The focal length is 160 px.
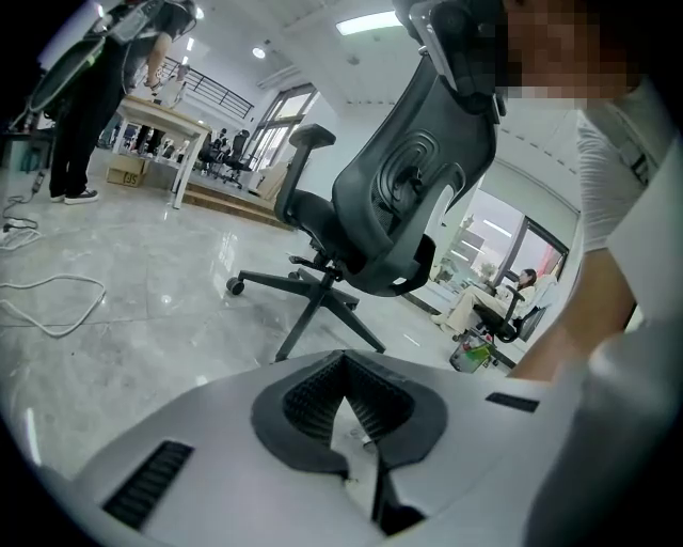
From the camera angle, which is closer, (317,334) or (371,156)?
(371,156)

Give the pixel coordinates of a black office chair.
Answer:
[395,204]

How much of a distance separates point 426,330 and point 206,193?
2.98 m

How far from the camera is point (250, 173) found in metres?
3.14

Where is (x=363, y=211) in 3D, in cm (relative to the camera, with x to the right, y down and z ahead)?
(4.7, -12.7, 32.0)

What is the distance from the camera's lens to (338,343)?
65.6cm

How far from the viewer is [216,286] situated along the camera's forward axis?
1.913ft

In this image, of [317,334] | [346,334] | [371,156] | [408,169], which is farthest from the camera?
[346,334]

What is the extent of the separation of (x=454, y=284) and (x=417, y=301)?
647 millimetres

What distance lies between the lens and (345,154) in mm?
2642

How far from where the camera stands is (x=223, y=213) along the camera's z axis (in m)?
1.68

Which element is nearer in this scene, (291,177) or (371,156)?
(371,156)

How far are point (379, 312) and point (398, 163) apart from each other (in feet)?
3.51

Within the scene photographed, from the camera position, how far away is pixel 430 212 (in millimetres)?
359

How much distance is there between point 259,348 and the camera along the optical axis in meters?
0.45

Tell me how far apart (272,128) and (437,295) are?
6873 millimetres

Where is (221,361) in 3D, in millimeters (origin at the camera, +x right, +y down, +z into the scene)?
(-319, 239, 342)

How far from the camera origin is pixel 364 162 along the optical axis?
30.6 cm
